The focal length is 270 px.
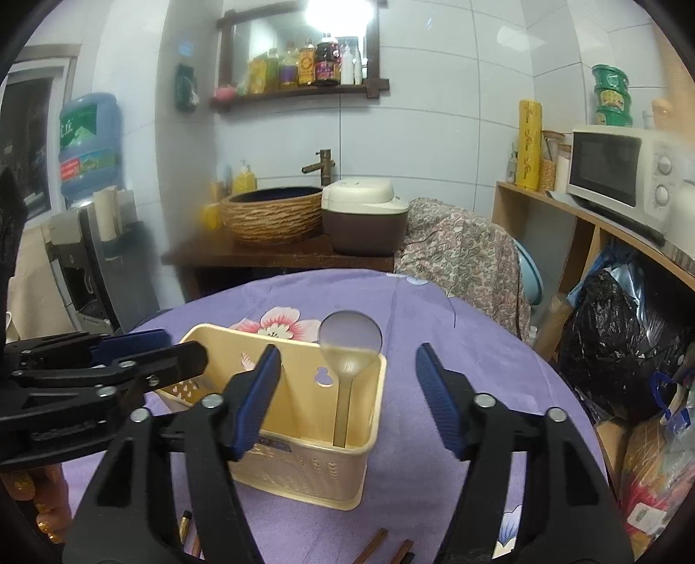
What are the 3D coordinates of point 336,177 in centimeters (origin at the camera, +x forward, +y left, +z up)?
(106.1, 4.8, 42.8)

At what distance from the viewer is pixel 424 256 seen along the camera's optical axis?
0.699m

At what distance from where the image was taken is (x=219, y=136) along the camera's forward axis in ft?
3.249

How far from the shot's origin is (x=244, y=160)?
104.0 centimetres

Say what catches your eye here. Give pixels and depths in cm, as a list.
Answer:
- cream caddy [304, 469]: 12.7 cm
- ladle [350, 347]: 14.5 cm

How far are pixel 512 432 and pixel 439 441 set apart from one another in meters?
0.221

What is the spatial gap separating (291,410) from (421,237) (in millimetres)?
640

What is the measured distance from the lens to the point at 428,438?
24.1cm

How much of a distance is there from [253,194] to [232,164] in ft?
0.879

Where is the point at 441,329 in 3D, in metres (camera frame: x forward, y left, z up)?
(0.402, -0.148, -0.078)

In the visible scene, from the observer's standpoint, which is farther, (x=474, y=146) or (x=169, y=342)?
(x=474, y=146)

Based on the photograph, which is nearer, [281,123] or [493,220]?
[281,123]

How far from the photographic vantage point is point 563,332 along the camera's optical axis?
0.517 meters

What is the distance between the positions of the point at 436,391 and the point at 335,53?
1104 millimetres

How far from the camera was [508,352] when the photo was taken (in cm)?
34.2

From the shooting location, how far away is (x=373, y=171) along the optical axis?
1.037 meters

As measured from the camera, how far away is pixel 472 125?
897 mm

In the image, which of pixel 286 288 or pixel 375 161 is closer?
pixel 286 288
